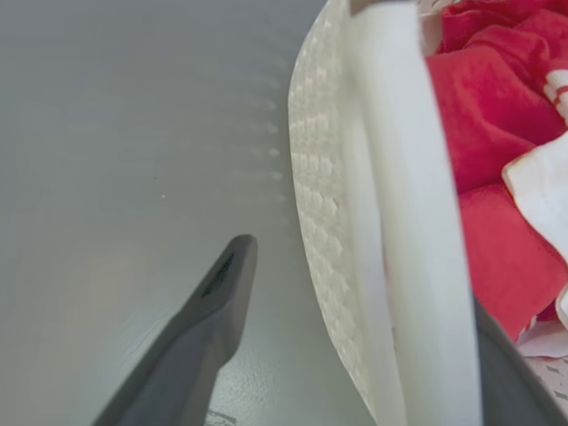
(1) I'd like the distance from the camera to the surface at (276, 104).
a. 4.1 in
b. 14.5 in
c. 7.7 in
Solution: c
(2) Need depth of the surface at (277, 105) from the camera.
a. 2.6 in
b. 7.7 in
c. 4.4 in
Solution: b
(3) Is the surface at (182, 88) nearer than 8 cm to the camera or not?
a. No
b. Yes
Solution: a
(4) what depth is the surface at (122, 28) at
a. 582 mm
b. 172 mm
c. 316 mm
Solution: b
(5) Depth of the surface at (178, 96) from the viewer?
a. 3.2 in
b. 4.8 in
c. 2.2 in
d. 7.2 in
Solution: d
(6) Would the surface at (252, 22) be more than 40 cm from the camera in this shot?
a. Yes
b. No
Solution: b
